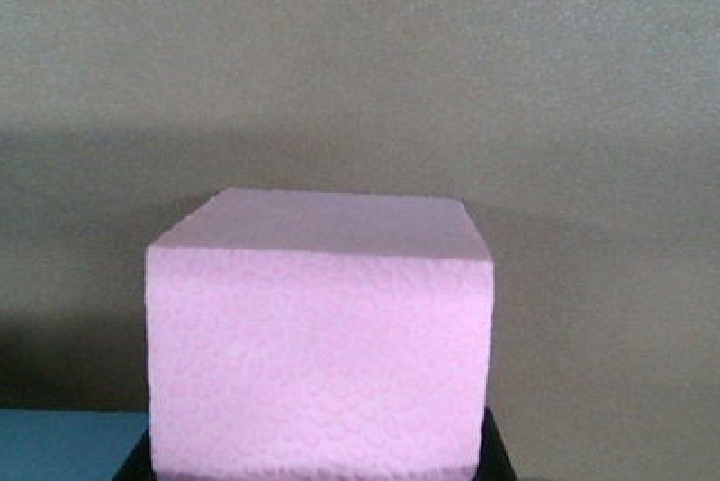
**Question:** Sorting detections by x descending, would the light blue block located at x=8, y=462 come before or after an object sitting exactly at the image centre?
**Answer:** after

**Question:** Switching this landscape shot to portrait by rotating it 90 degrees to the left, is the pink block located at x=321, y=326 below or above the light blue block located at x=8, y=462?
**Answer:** above

